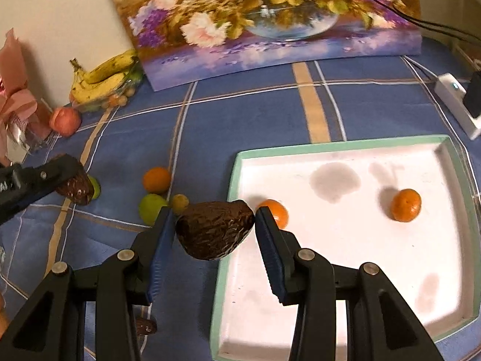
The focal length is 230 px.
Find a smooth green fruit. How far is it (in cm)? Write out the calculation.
Pixel: (151, 209)
Edge pixels: (141, 219), (160, 195)
Span in the image = sqrt((160 - 141)**2 + (219 - 195)**2) = 31 px
True span ~ 3.8 cm
Distance from the camera = focal length * true span / span in the image = 230 * 3.8 / 31 = 28.2 cm
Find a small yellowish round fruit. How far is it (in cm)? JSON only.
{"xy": [179, 202], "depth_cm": 26.9}
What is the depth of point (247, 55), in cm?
38.3
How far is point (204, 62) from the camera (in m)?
0.407
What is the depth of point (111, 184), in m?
0.348
